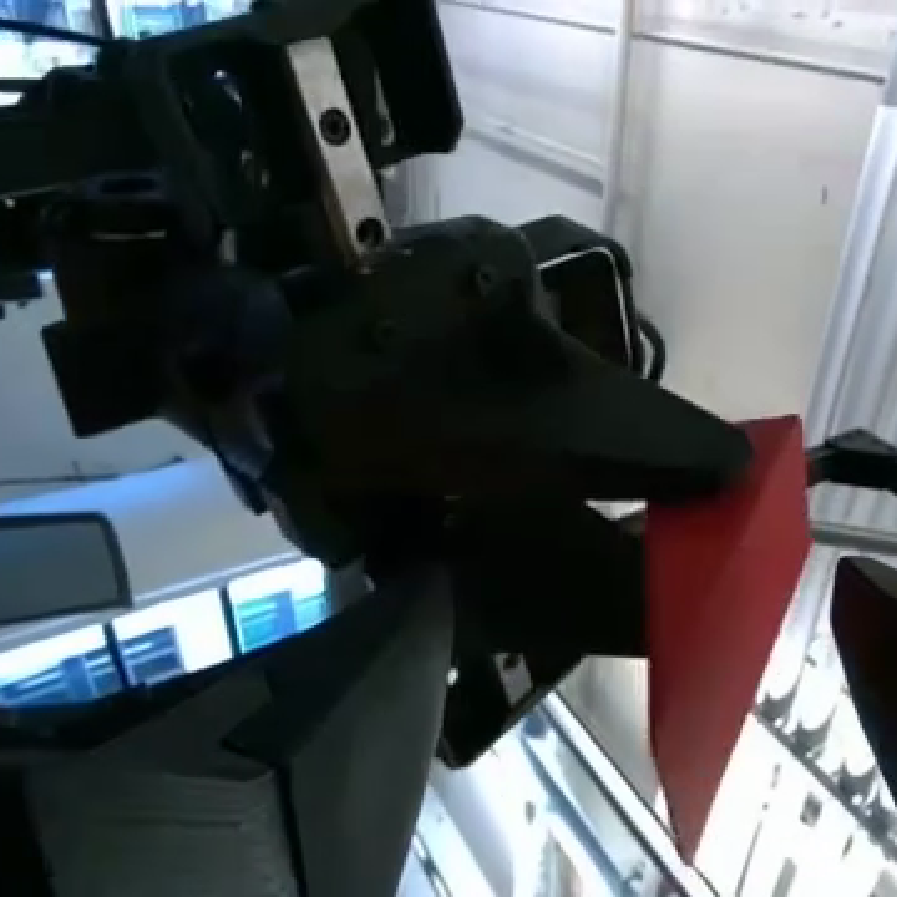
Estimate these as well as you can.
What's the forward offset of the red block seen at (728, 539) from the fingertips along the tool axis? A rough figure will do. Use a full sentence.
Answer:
The approach depth from the fingertips to the red block seen at (728, 539) is about 1 cm.
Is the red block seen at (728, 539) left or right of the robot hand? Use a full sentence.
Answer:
In the photo, the red block seen at (728, 539) is found to the right of the gripper.
